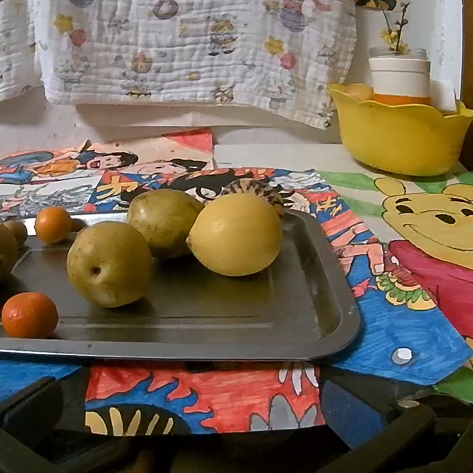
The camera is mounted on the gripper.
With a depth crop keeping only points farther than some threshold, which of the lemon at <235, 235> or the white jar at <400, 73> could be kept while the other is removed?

the white jar

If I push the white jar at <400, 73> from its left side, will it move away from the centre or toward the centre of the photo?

away from the centre

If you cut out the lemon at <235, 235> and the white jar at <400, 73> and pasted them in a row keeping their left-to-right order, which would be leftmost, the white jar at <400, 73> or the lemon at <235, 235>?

the lemon

